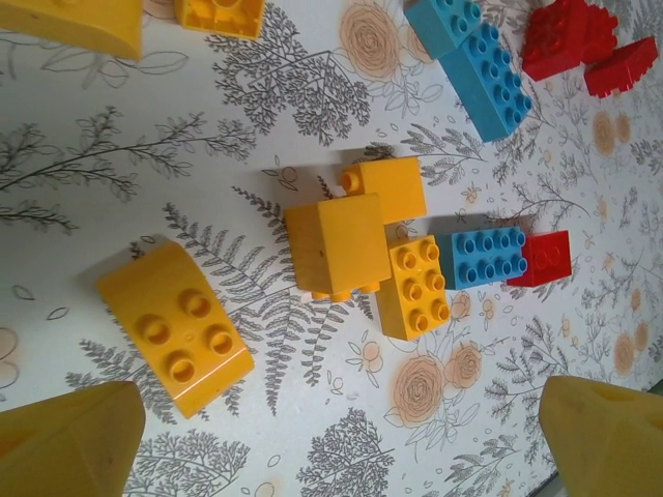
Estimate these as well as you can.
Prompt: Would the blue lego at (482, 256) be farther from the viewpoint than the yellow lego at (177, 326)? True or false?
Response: true

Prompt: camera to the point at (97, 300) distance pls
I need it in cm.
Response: Approximately 14.6cm.

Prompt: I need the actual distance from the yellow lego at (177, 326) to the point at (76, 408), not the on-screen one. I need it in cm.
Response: approx 6.6cm

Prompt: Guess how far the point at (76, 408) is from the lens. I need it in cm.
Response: Its depth is about 7.6cm.

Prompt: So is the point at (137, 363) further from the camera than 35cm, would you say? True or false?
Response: false

